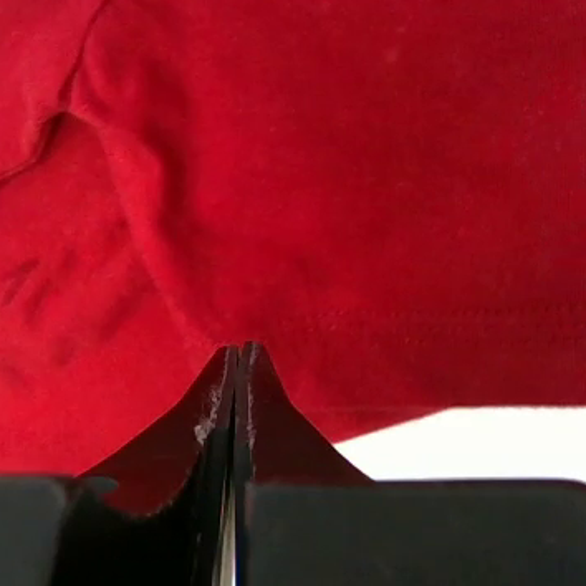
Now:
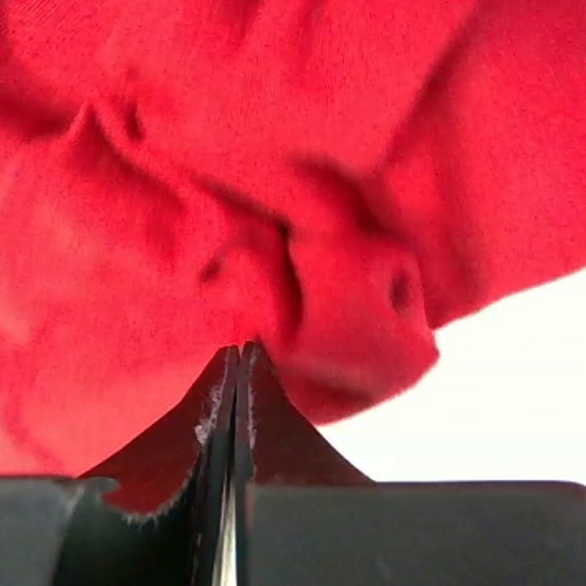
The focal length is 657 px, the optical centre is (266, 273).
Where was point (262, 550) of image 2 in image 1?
on the gripper
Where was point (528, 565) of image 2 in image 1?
on the gripper
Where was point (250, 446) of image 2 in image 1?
on the gripper
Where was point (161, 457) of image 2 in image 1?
on the gripper
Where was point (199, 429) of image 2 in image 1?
on the gripper
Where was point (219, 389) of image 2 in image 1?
on the gripper
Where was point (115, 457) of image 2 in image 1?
on the gripper
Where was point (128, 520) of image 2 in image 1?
on the gripper
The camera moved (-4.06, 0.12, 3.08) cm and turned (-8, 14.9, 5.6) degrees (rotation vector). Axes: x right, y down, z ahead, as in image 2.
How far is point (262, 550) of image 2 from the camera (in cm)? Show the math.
Match in image 1: it moves with the camera, so can't triangulate
Estimated depth ≈ 3.2 cm
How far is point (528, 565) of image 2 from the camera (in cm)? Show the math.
Match in image 1: it moves with the camera, so can't triangulate
Estimated depth ≈ 3.1 cm
